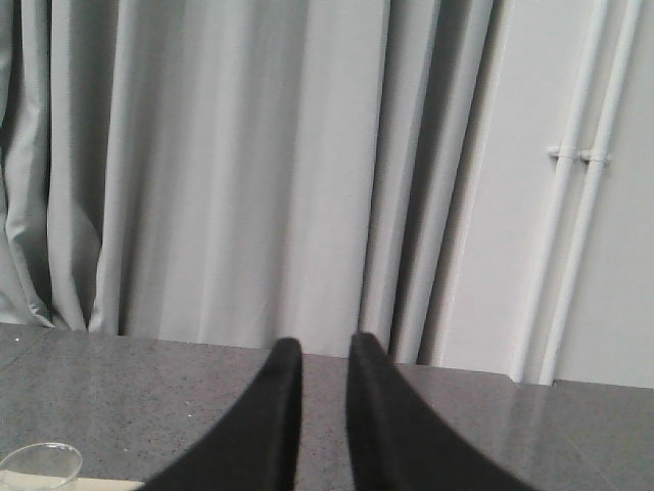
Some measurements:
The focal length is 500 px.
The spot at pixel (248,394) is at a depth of 8.7 centimetres.
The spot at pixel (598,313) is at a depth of 77.7 centimetres.
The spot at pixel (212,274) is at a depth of 71.5 centimetres.
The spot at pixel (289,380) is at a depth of 9.1 centimetres.
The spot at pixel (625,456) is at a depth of 59.7 centimetres.
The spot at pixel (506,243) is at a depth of 74.0 centimetres.
